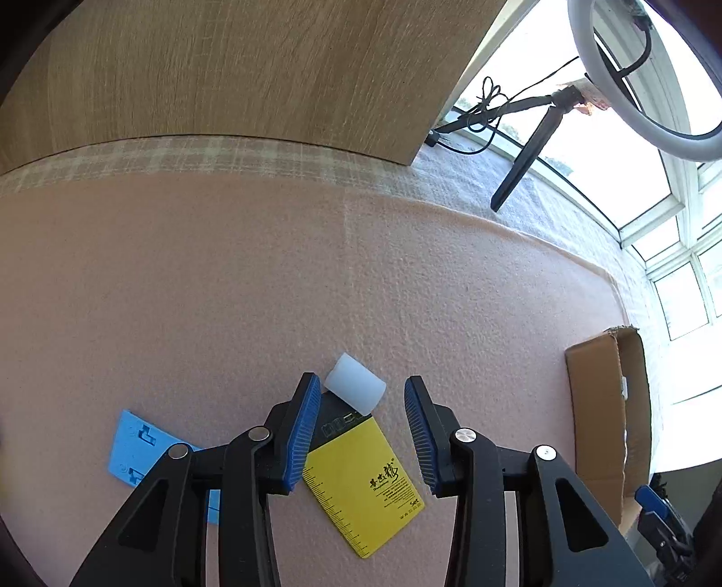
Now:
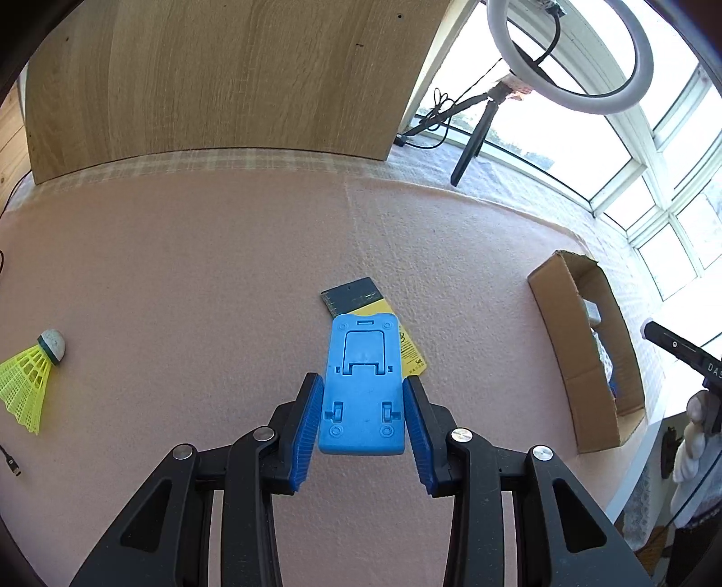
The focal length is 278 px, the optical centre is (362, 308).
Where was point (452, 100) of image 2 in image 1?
[506, 97]
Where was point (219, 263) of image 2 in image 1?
[135, 347]
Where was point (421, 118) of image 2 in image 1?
[461, 113]
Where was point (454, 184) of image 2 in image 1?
[494, 209]
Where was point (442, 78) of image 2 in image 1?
[497, 65]
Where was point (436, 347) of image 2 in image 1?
hidden
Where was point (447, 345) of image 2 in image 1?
hidden
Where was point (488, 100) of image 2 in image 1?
[551, 105]
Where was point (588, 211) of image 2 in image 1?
[617, 240]
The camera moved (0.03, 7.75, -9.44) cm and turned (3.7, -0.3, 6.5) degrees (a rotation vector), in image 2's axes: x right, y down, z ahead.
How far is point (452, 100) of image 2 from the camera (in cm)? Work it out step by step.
Same point in image 1: (506, 97)
Lens distortion: too large to triangulate
Depth by eye ≈ 34.0 cm
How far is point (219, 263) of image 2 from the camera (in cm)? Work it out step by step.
Same point in image 1: (135, 347)
Lens distortion: too large to triangulate
Depth by eye ≈ 20.2 cm
